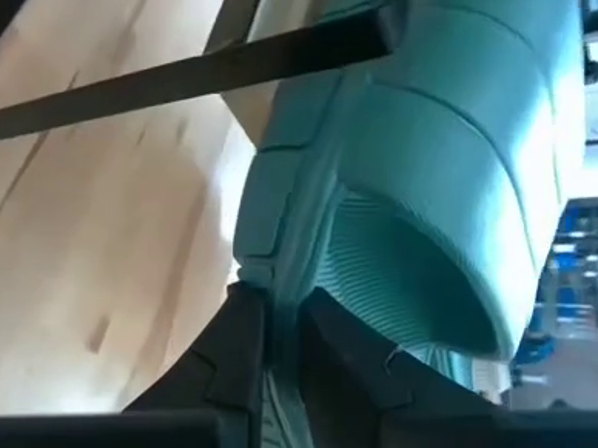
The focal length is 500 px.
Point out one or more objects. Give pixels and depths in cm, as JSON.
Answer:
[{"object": "strap", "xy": [477, 130], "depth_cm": 11.4}]

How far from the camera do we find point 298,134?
0.360 feet

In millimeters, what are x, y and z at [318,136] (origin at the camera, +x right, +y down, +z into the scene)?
(4, -19, 107)

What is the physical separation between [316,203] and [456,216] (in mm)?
30

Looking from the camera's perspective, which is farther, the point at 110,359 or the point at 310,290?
the point at 110,359

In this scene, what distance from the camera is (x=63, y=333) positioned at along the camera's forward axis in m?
0.236

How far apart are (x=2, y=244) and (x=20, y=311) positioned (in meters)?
0.032

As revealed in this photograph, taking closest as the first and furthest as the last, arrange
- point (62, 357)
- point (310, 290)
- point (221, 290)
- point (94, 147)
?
1. point (310, 290)
2. point (62, 357)
3. point (94, 147)
4. point (221, 290)

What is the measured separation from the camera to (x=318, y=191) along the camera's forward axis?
4.07 inches

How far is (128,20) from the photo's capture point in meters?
0.290

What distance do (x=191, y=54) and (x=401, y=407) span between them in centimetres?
33.2

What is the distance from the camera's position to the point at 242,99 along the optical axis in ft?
0.417

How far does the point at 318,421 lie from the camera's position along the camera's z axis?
8.8 cm

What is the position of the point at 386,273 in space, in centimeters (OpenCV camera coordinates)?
(2.3, 1.3, 13.6)

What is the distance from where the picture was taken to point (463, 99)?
113 mm

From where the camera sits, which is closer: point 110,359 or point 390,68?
point 390,68

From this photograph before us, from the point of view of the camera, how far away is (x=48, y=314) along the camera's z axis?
0.752ft

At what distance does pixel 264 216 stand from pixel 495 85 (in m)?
0.060
